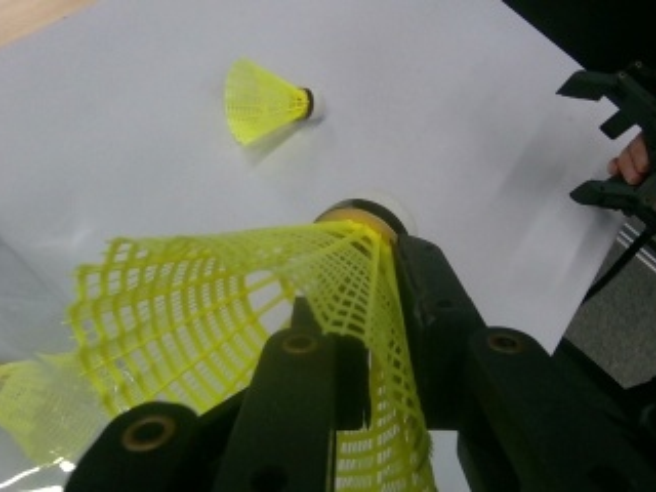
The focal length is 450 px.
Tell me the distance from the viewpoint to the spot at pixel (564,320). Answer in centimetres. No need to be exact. Roughly 39 cm.
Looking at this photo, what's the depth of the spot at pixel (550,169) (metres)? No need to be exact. Roughly 0.45 m.
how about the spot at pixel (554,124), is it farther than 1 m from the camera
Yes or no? No.
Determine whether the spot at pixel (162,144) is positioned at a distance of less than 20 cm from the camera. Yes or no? No.
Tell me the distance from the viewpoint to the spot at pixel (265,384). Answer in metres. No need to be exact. Roughly 0.06 m.
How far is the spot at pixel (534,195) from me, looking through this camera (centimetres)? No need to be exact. Roughly 43 cm.
